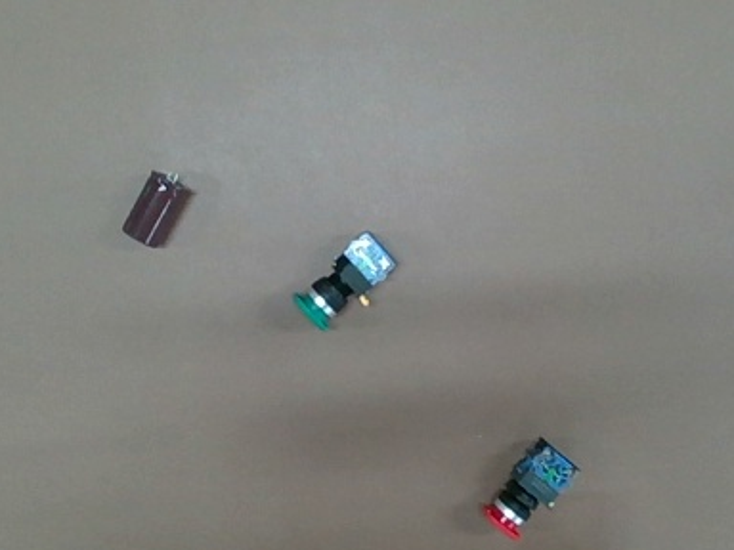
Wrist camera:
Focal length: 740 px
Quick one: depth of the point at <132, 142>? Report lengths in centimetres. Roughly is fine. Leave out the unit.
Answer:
57
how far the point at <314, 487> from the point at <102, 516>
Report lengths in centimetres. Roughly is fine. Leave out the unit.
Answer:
18
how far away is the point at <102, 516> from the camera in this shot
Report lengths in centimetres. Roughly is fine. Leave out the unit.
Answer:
60
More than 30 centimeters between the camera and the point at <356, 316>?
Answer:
yes
